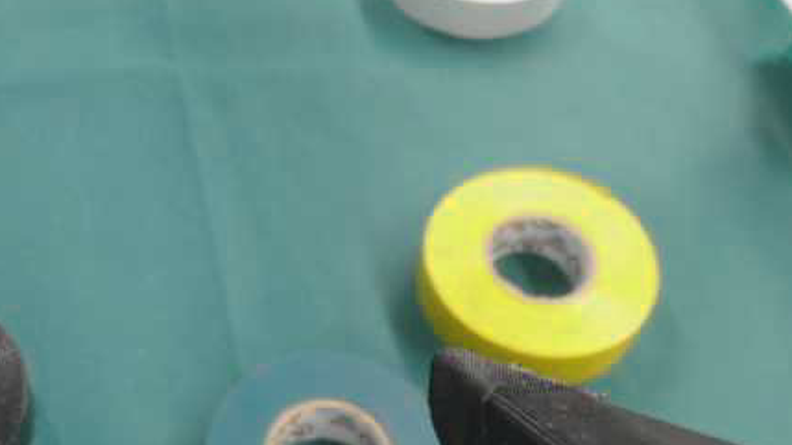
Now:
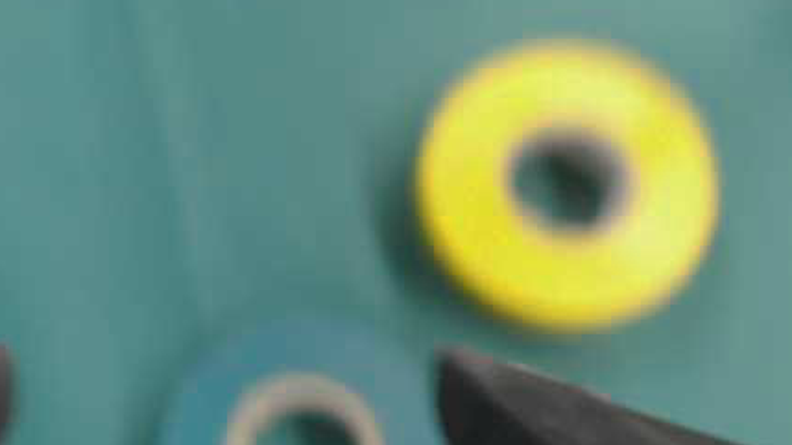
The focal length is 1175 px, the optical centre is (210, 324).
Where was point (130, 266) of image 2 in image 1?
[181, 324]
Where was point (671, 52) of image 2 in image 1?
[618, 190]
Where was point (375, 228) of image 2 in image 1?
[384, 304]
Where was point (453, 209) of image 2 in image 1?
[447, 277]
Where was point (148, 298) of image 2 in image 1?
[196, 348]
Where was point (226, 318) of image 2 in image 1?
[260, 365]
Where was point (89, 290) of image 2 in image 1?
[147, 340]
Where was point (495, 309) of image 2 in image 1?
[485, 356]
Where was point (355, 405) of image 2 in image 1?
[370, 417]
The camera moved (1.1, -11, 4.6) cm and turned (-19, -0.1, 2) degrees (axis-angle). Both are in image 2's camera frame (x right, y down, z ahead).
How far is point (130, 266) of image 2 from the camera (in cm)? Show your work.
Same point in image 1: (181, 324)
Lens distortion: small
Corrected for the turn = (181, 324) rotated by (19, 0.1, -2) degrees = (174, -79)
Shift in y = -79 − 266 = -345 px
Pixels from centre = -79 − 324 = -403 px
Depth = (focal length × move down − pixels from centre × move ahead) / shift = (1175 × (-11) − (-403) × 4.6) / (-345) = (-12925 − (-1853.8)) / (-345) = -11071.2 / (-345) = 32.1 cm
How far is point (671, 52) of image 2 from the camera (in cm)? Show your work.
Same point in image 1: (618, 190)
Lens distortion: small
Corrected for the turn = (618, 190) rotated by (19, 0.1, -2) degrees = (650, -253)
Shift in y = -253 − 52 = -305 px
Pixels from centre = -253 − 324 = -577 px
Depth = (focal length × move down − pixels from centre × move ahead) / shift = (1175 × (-11) − (-577) × 4.6) / (-305) = (-12925 − (-2654.2)) / (-305) = -10270.8 / (-305) = 33.7 cm
